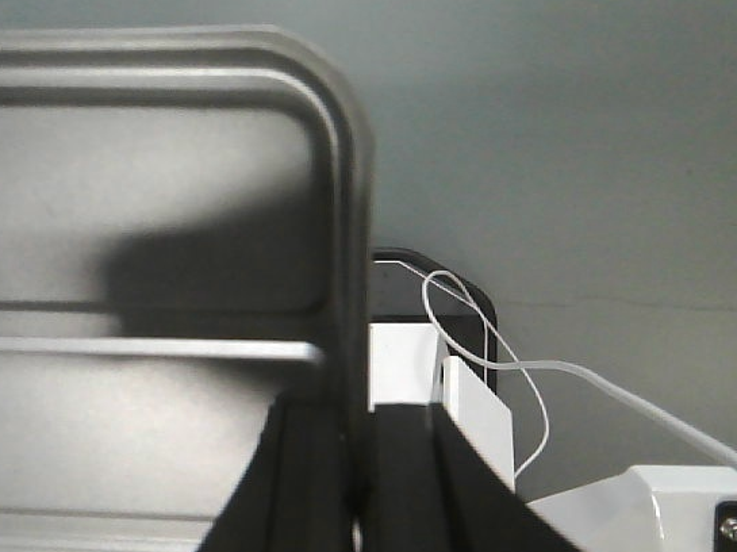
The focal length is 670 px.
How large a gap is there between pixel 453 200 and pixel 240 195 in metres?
0.880

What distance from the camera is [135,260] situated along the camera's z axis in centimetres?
13.5

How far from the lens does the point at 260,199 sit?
128 mm

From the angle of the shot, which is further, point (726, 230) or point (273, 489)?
point (726, 230)

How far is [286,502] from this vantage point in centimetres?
9.1

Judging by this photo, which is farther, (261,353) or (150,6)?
(150,6)

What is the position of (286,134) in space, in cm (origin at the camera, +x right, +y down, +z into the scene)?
(-1.5, -2.6, 12.3)

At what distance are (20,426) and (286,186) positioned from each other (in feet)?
0.286

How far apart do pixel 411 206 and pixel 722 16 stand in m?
0.528

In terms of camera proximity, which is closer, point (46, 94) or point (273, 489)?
point (273, 489)

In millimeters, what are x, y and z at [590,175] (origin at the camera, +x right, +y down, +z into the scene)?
(306, -140, 936)

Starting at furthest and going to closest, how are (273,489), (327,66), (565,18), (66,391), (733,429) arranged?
(733,429) > (565,18) > (66,391) > (327,66) > (273,489)

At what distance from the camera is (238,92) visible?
0.120 m

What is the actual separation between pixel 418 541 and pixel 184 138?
82 millimetres

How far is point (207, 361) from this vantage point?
14.3 cm

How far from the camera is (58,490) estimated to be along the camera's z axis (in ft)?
0.519

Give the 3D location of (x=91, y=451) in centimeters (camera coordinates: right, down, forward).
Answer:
(-6.4, 4.1, 15.5)

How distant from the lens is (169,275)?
0.444 feet

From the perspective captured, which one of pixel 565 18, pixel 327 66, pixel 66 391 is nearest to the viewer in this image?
pixel 327 66

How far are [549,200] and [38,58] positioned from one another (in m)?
0.896

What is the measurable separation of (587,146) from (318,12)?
1.557 feet

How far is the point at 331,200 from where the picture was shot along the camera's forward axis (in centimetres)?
12.6

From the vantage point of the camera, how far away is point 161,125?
4.90 inches
